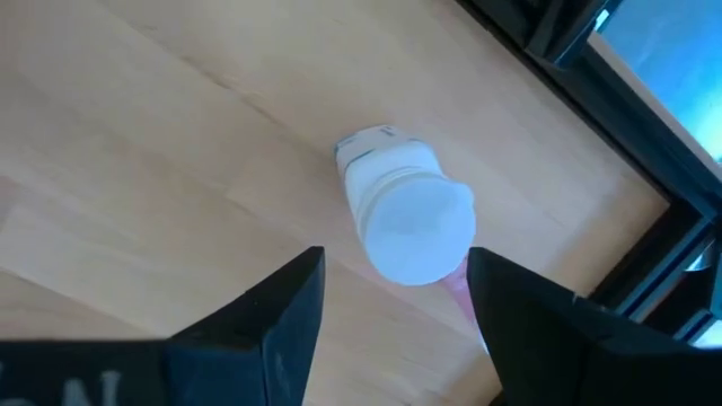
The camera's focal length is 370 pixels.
Question: Who's farther from the camera here, the spot at 40,388 or the spot at 354,267? Tell me briefly.
Answer: The spot at 354,267 is farther.

Question: Work out how far the spot at 169,238 is from the camera's viewpoint. Roughly is fine. Tell me briefly.
Answer: Looks like 19 cm.

Question: The spot at 2,182 is how far from the spot at 169,238? Roughly is fine. Tell me briefly.
Answer: Around 8 cm, point to point.

Question: is the spot at 348,95 closer than 40 cm to the camera
(yes/no)
Answer: Yes

Question: distance the spot at 354,267 and the spot at 348,95
Roughly is fine. Tell me briefly.
Answer: ~10 cm

